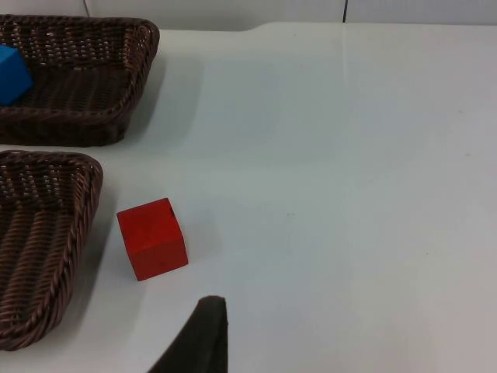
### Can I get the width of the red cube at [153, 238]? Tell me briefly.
About 4.8 cm, judging by the image.

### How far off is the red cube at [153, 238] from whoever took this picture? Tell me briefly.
Estimated at 41.0 cm.

